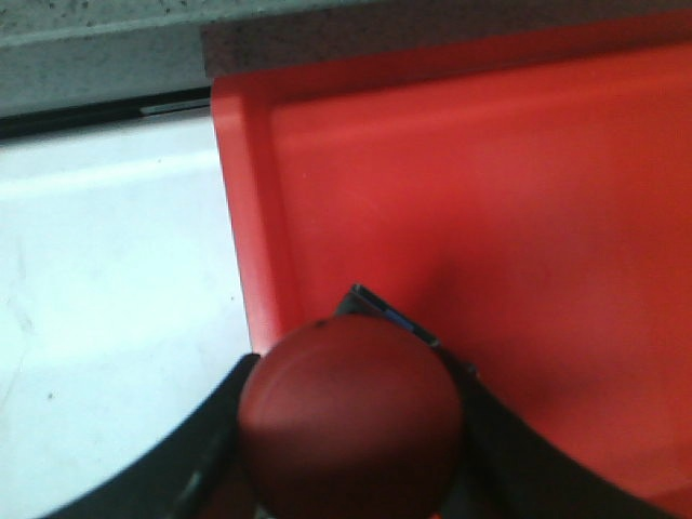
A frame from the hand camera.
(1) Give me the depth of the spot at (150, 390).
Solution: 24.2 centimeters
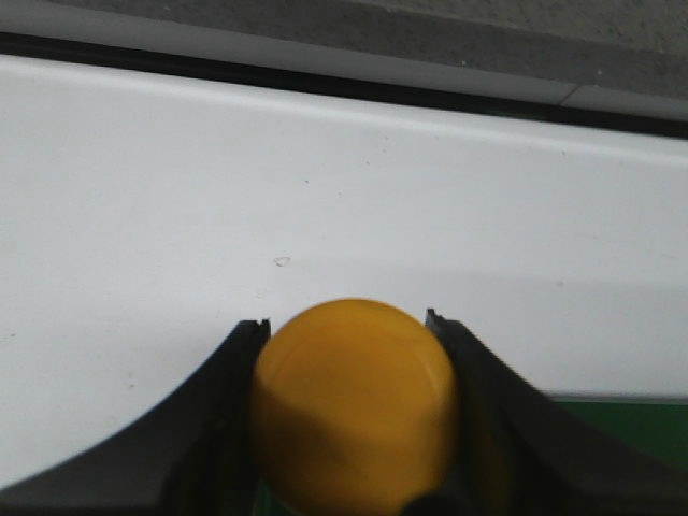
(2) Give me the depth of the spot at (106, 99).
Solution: 33.3 centimeters
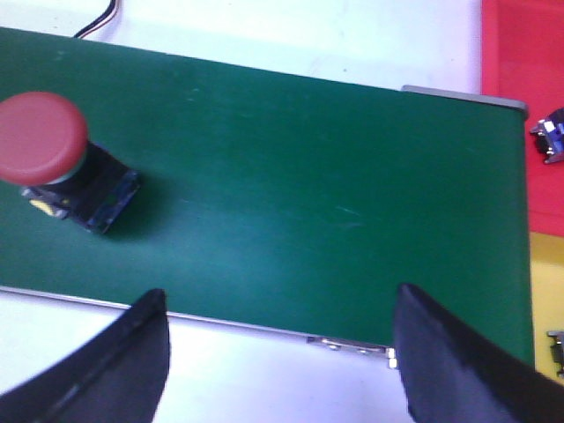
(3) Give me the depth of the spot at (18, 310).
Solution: 28.0 centimeters
